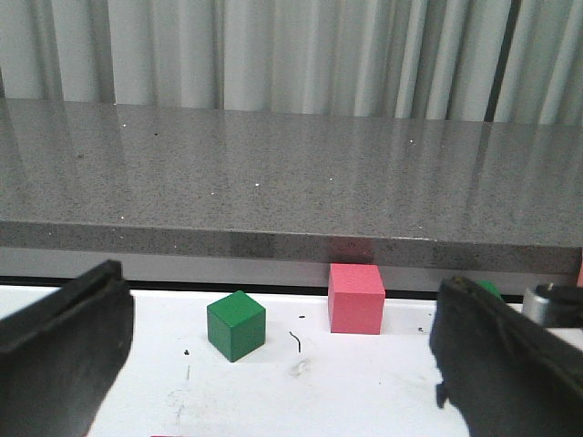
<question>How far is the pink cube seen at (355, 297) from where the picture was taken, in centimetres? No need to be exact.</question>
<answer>51</answer>
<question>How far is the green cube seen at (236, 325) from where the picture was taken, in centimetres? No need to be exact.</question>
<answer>47</answer>
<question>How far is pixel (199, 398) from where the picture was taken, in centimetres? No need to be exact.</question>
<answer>44</answer>
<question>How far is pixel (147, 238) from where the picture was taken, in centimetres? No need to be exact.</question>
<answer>57</answer>
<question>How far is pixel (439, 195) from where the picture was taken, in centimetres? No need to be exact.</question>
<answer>69</answer>
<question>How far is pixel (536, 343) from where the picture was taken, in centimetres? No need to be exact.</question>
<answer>7</answer>
